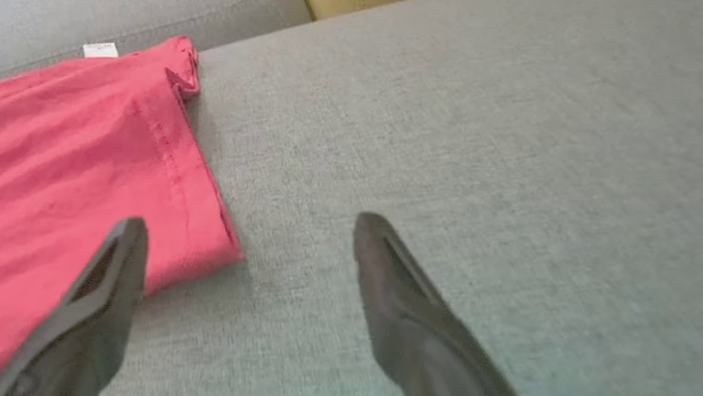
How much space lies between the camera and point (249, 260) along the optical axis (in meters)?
0.178

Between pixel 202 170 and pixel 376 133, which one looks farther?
pixel 376 133

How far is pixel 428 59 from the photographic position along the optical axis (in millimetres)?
276

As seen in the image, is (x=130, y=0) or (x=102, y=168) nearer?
(x=102, y=168)

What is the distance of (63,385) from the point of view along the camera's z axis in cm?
6.5

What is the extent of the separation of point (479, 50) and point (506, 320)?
0.165m

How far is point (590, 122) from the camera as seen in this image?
223mm

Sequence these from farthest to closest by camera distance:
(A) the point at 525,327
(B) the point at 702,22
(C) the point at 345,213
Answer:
1. (B) the point at 702,22
2. (C) the point at 345,213
3. (A) the point at 525,327

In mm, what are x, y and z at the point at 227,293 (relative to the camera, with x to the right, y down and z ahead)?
(-42, 33, 169)

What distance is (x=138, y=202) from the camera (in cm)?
19.3

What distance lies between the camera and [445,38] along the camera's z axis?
0.969 feet

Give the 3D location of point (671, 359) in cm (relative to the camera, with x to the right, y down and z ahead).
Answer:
(8.2, 4.2, 15.1)

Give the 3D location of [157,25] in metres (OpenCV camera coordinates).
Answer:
(-0.190, -0.172, 0.478)

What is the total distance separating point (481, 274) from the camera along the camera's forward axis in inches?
6.75

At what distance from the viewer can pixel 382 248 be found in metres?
0.100

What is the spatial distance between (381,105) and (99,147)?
0.131m

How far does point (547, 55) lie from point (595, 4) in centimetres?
7.3

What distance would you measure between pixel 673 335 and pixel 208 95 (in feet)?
0.723

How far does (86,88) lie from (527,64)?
0.772 feet

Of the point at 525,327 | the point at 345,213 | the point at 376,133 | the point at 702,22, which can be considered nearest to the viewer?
the point at 525,327

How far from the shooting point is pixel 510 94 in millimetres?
243

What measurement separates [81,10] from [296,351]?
48.5 centimetres

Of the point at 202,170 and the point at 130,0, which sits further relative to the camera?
the point at 130,0
